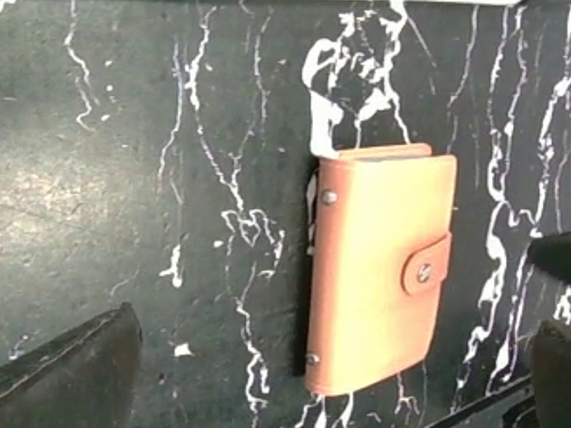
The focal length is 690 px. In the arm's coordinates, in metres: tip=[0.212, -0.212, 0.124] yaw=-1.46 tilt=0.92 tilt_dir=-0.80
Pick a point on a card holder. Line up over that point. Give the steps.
Card holder: at (385, 200)
Where the gripper would land: (92, 214)
Offset right in the picture ≈ 0.116 m
Offset up in the picture ≈ -0.016 m, ignoring height (the point only appears above the landing spot because of the viewpoint)
Picture right, in the arm's axes = (cos(yaw), sin(yaw)) = (cos(-1.46), sin(-1.46)) = (0.111, -0.994)
Picture up, in the arm's axes = (-sin(yaw), cos(yaw)) = (0.994, 0.111)
Move = offset right · picture right + offset up · picture up = 0.116 · (0.111, -0.994) + (-0.016) · (0.994, 0.111) = (-0.003, -0.117) m
New position = tip + move = (0.212, -0.212) + (-0.003, -0.117) = (0.209, -0.329) m
Distance to move = √((-0.003)² + (-0.117)²) = 0.117 m
Lined up before the move (within 0.02 m)? 0.117 ≥ 0.02, so no
